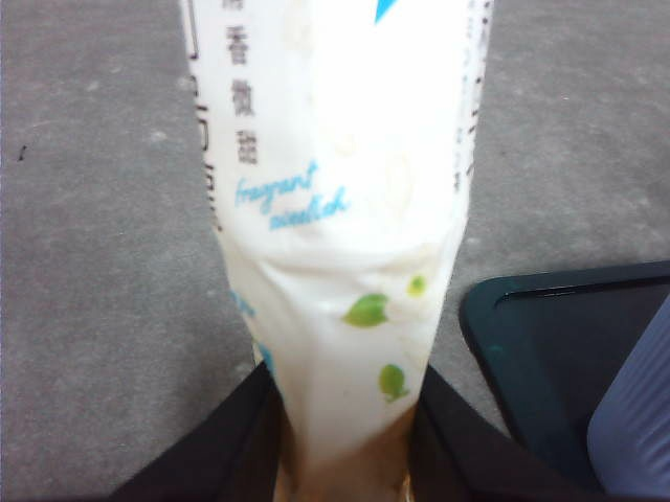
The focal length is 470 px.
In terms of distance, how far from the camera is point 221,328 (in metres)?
0.209

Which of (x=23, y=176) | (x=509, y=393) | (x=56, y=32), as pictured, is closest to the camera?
(x=509, y=393)

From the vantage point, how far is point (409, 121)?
0.062 meters

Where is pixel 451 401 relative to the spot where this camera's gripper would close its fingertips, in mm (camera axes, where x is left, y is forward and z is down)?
(-20, -30, 0)

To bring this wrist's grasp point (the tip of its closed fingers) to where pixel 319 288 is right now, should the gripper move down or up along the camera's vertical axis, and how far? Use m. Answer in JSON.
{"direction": "up", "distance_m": 0.024}

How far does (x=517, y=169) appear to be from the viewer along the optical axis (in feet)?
1.024

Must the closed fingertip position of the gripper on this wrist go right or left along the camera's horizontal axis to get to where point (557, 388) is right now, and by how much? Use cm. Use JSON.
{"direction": "right", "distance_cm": 8.7}

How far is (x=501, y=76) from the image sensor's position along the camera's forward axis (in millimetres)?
408

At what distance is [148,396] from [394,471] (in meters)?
0.126

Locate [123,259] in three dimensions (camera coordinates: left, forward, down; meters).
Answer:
(0.107, 0.233, 0.004)

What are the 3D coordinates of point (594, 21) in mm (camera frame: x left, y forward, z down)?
(-273, 519, -251)

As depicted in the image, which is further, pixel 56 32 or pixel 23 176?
pixel 56 32

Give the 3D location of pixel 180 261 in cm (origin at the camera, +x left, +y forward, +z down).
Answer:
(8.0, 23.5, 0.5)

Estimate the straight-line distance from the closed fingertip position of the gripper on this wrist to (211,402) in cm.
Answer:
8.6

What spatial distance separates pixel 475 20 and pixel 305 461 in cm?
7.7

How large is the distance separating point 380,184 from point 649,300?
0.747 ft

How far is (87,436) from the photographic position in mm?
173

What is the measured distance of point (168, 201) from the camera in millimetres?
266

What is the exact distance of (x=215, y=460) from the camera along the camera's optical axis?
76 millimetres

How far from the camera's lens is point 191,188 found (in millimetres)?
275

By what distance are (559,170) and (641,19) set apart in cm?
36.4

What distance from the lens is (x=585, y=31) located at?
1.628ft

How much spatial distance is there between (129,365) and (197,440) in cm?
12.9

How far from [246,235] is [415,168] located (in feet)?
0.086

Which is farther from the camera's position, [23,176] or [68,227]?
[23,176]

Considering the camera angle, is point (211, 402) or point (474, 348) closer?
point (211, 402)

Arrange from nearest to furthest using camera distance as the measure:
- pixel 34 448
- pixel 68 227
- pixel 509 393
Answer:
pixel 34 448 < pixel 509 393 < pixel 68 227
